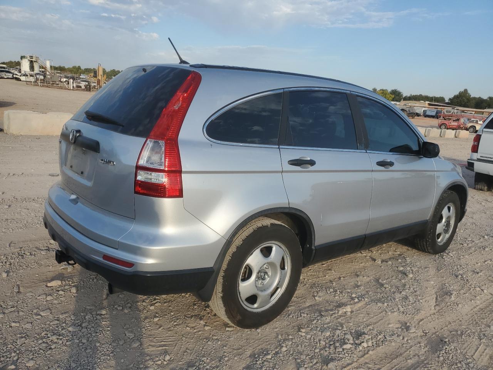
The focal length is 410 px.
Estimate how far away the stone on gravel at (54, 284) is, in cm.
341.4
